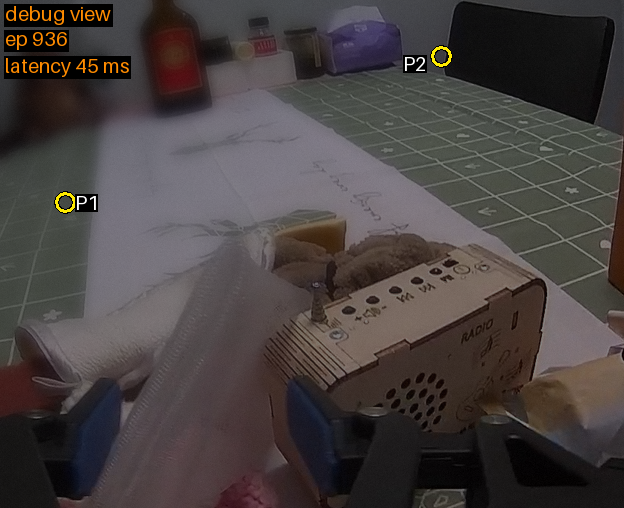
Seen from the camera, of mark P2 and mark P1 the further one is mark P2.
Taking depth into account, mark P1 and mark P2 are 92 cm apart.
